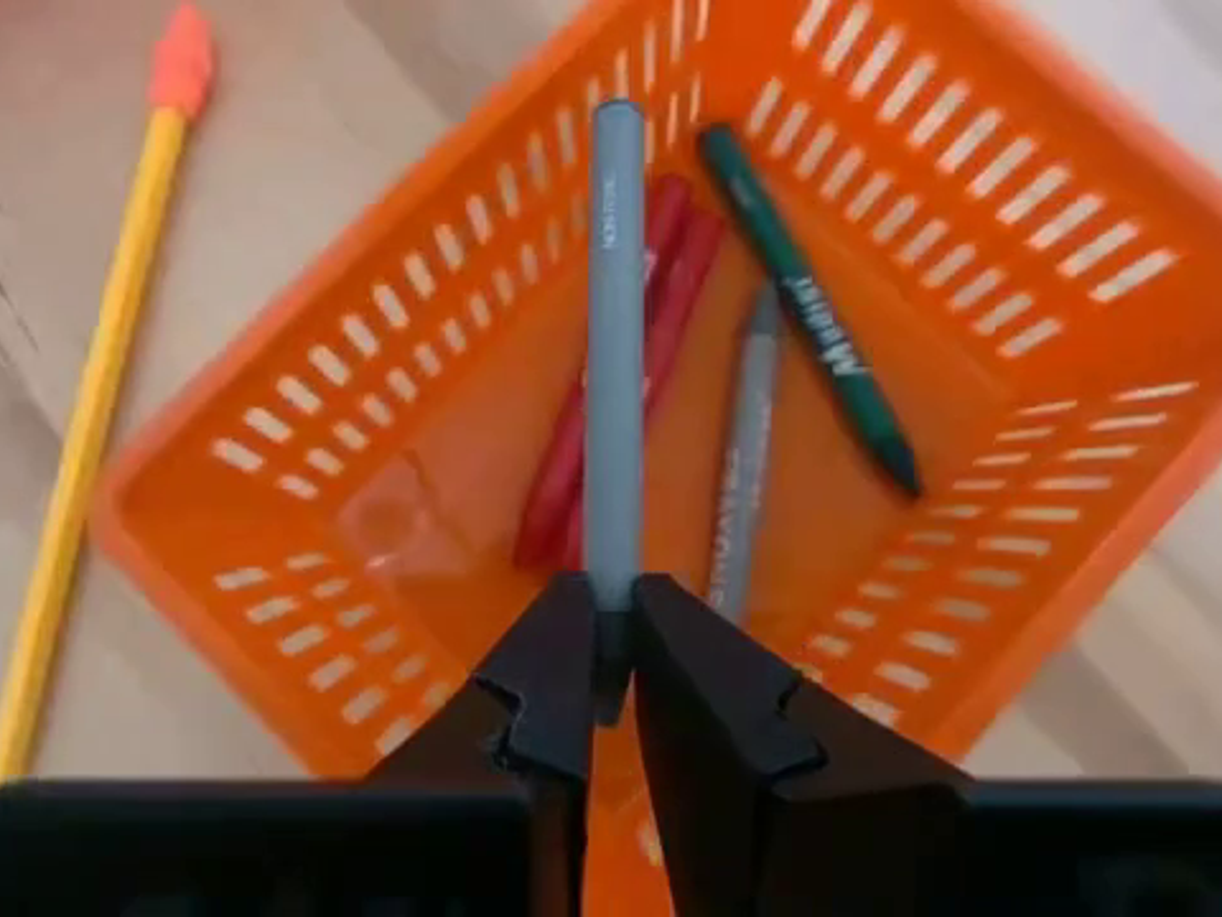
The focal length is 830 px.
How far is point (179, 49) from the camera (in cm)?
18.3
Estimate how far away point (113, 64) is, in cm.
19.2
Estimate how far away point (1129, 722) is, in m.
0.168
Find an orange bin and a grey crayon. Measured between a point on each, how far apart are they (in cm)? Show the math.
Orange bin: at (1057, 334), depth ≈ 16.1 cm
Grey crayon: at (617, 345), depth ≈ 11.3 cm
Difference across the image ≈ 9.1 cm
Depth difference = 16.1 − 11.3 = 4.8 cm
Straight-line distance = √(difference across the image² + depth difference²) = √(9.1² + 4.8²) = 10.3 cm
